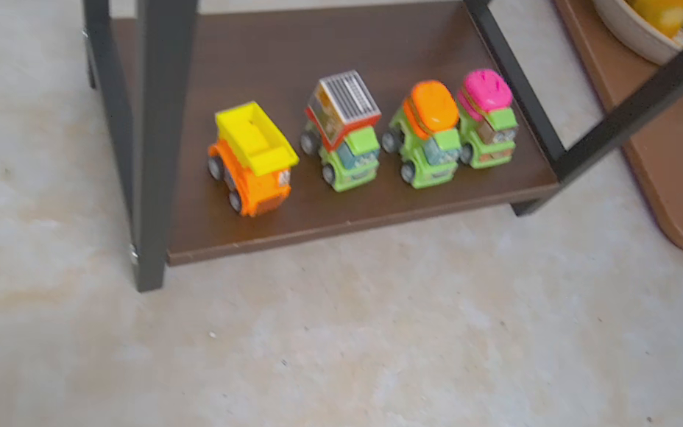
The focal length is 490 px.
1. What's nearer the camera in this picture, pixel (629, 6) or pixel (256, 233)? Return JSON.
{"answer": "pixel (256, 233)"}
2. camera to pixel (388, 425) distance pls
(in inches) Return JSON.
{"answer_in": 11.4}
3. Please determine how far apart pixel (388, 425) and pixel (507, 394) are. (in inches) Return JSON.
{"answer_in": 3.4}
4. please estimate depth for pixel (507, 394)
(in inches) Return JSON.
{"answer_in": 13.1}
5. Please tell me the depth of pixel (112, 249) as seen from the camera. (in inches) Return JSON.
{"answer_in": 10.7}
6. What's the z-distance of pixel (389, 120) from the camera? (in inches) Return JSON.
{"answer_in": 13.8}
